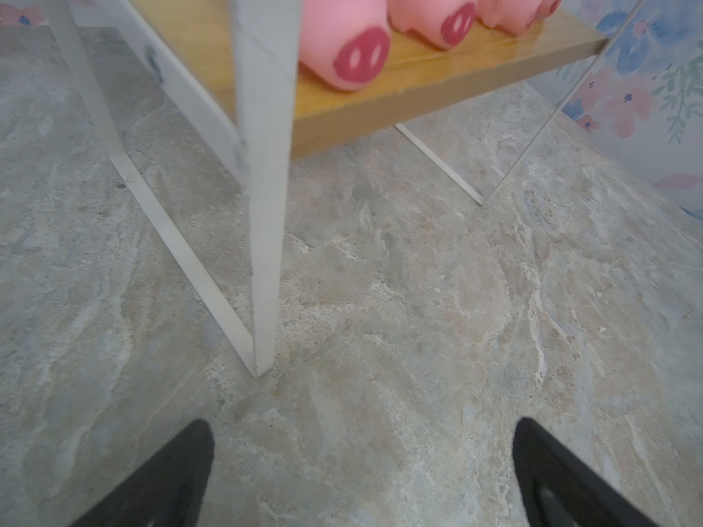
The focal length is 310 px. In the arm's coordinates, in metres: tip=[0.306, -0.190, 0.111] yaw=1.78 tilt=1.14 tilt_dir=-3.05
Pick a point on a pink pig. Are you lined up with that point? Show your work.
Pink pig: pixel (344, 27)
Where the gripper would land if lowered vertically: (315, 471)
Offset right in the image ≈ -0.024 m, ignoring height (the point only appears right of the landing spot because of the viewpoint)
Offset up in the image ≈ 0.060 m
Image right, in the arm's axes = (cos(yaw), sin(yaw)) = (cos(1.78), sin(1.78)) = (-0.208, 0.978)
Image up, in the arm's axes = (-sin(yaw), cos(yaw)) = (-0.978, -0.208)
Move = offset right × image right + offset up × image up = -0.024 × (-0.208, 0.978) + 0.060 × (-0.978, -0.208) = (-0.054, -0.036) m
New position = tip + move = (0.306, -0.190) + (-0.054, -0.036) = (0.252, -0.226) m
Distance to move = √((-0.054)² + (-0.036)²) = 0.065 m
Lined up (within 0.02 m)? 0.065 ≥ 0.02, so no
